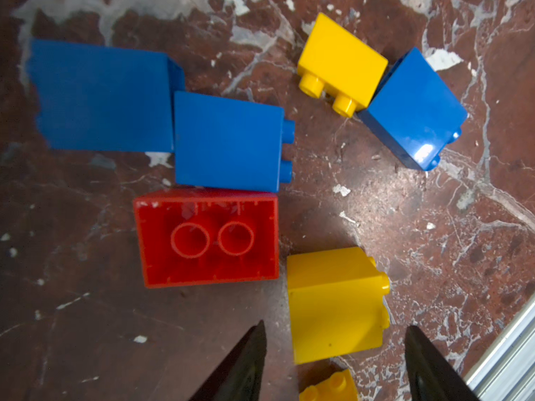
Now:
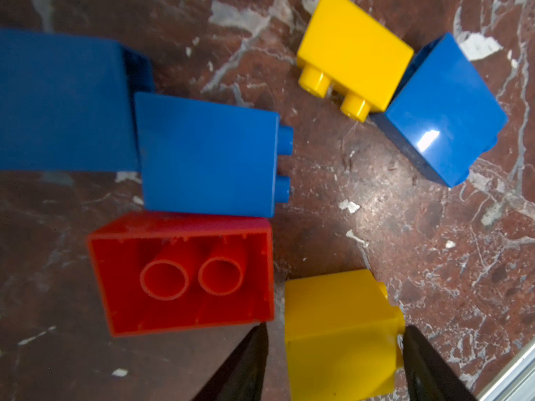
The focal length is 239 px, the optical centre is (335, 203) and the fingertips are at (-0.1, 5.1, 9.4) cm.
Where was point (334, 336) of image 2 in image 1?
[330, 290]
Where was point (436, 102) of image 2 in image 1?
[409, 101]
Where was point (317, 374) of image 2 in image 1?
[315, 324]
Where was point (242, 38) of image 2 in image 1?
[254, 53]
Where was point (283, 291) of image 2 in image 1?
[285, 263]
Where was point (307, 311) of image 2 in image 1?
[307, 273]
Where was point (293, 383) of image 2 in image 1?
[295, 333]
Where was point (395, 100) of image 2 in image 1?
[375, 98]
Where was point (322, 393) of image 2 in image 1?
[319, 343]
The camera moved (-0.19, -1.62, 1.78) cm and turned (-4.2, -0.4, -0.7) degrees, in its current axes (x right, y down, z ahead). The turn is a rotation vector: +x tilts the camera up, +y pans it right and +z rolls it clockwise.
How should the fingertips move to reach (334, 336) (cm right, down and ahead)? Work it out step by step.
In image 1: (330, 290)
Lens distortion: small
With the camera's turn undone = (330, 290) rotated by (4.2, 0.4, 0.7) degrees = (331, 271)
Disparity in y = 271 - 336 = -65 px
Pixels from centre = 271 - 203 = 68 px
Depth = (focal length * move down - pixels from centre * move ahead) / disparity = (239 * (-1.62) - 68 * 1.78) / (-65) = (-387.18 - 121.04) / (-65) = -508.22 / (-65) = 7.8 cm
Right of the camera ~ 0.0 cm
Down from the camera ~ 4.1 cm
Offset = (right, down, depth) - fingertips = (0.0, 4.1, 7.8) - (-0.1, 5.1, 9.4) = (0.1, -1.0, -1.6) cm
Between the fingers? maybe
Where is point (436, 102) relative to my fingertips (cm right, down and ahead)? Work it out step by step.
In image 1: (409, 101)
Lens distortion: small, but non-square pixels can throw off triangulation
Depth ~ 8.1 cm
Right of the camera ~ 3.4 cm
Down from the camera ~ -3.2 cm
Offset = (right, down, depth) - fingertips = (3.4, -3.2, 8.1) - (-0.1, 5.1, 9.4) = (3.5, -8.3, -1.3) cm
Between the fingers? no
